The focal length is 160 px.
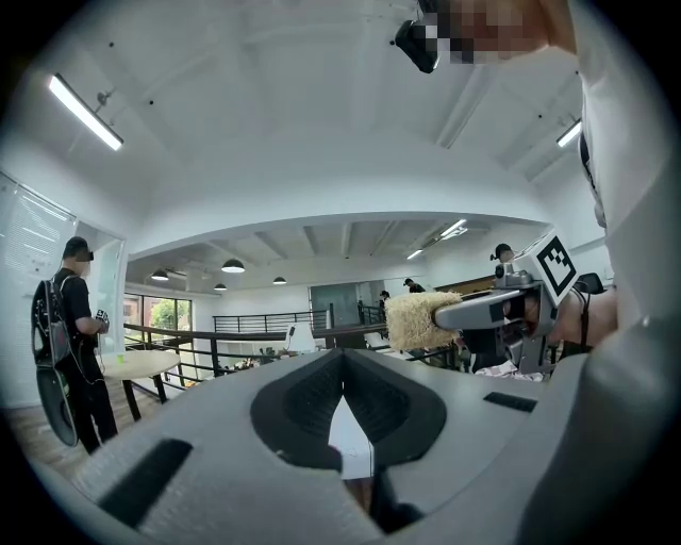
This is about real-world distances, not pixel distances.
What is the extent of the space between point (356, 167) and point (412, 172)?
2.430 ft

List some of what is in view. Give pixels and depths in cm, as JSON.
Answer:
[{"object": "scrubber", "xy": [422, 320], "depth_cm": 17.2}]

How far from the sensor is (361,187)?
5.737 ft

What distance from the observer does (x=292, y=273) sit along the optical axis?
7.184 m

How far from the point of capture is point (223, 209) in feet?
5.492

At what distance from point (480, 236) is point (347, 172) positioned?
5381 millimetres

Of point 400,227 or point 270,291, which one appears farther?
point 270,291

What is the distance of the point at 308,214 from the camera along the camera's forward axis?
166.7 centimetres

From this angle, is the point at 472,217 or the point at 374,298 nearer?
the point at 472,217

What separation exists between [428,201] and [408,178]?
401 mm

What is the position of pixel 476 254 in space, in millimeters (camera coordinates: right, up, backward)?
(4755, 541, -4623)

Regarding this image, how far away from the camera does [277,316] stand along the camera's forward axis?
7.143 metres

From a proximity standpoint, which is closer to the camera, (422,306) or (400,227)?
(422,306)

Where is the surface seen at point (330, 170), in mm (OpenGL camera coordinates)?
(-119, 1220, -1780)

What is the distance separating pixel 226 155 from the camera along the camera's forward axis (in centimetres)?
182.7

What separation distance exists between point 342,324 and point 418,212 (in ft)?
20.453

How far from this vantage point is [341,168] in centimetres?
179.1

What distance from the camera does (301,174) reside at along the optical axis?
69.57 inches
